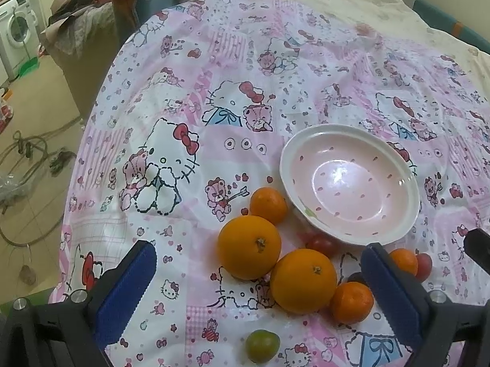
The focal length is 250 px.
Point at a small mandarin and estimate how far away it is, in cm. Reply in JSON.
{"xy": [268, 205], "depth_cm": 25.7}
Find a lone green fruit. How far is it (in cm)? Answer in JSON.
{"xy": [262, 345], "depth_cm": 16.9}
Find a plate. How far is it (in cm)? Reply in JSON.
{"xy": [409, 197], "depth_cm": 29.4}
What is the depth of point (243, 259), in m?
0.209
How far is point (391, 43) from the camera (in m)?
0.696
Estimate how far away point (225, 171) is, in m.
0.304
